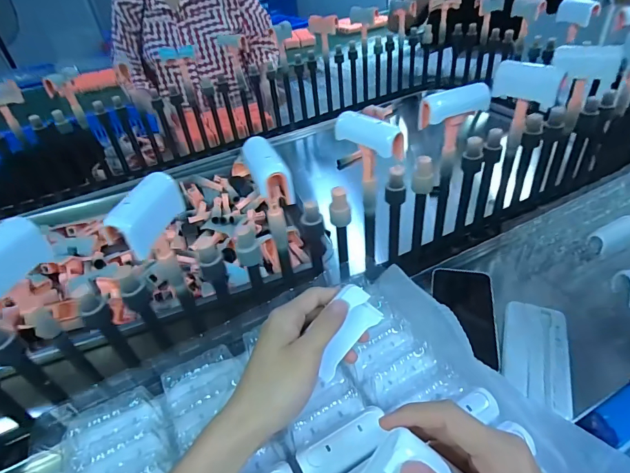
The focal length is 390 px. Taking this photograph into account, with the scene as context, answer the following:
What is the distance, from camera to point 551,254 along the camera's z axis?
559 millimetres

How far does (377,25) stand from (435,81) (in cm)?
27.2

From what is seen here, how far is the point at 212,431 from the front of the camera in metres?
0.260

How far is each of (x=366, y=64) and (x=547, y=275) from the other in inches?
29.74

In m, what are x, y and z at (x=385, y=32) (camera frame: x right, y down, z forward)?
(0.190, -0.548, 1.037)

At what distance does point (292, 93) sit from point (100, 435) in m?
0.873

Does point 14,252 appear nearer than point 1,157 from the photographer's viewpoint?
Yes

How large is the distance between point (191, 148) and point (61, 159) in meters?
0.276

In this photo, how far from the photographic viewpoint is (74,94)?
2.588 feet

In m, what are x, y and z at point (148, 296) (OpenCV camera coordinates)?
(-0.168, 0.060, 0.391)

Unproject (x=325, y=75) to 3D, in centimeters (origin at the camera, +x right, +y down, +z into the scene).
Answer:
(2.8, -42.2, 101.3)

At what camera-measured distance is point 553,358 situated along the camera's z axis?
0.431 m

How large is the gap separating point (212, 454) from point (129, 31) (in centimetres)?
126.0

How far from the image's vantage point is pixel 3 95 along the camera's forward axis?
0.723 meters

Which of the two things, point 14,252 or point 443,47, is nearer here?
point 14,252

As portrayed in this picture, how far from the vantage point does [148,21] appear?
1129 mm

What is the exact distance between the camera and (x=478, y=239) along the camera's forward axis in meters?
0.614

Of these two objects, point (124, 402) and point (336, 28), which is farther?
point (336, 28)

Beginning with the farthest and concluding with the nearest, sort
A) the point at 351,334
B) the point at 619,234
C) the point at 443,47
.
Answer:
the point at 443,47, the point at 619,234, the point at 351,334

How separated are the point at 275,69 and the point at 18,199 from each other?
0.663 metres

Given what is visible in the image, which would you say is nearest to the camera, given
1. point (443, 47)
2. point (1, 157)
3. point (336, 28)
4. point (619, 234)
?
point (619, 234)

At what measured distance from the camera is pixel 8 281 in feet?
1.004

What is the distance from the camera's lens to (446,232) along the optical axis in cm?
55.5
